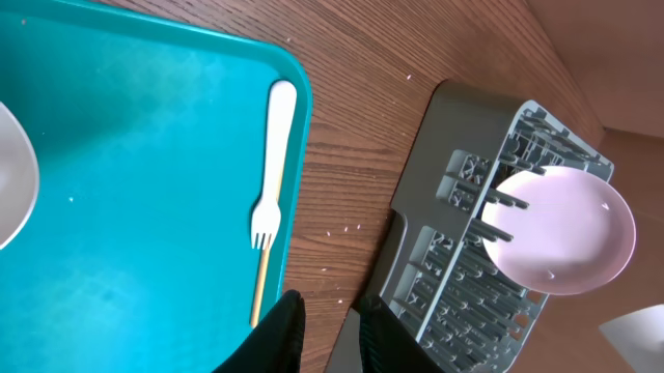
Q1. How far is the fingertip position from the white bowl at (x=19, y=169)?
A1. 7.4 in

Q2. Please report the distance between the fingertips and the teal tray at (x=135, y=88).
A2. 8.1 in

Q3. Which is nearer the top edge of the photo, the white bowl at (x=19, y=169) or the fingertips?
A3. the white bowl at (x=19, y=169)

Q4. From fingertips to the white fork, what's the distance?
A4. 8.7 in

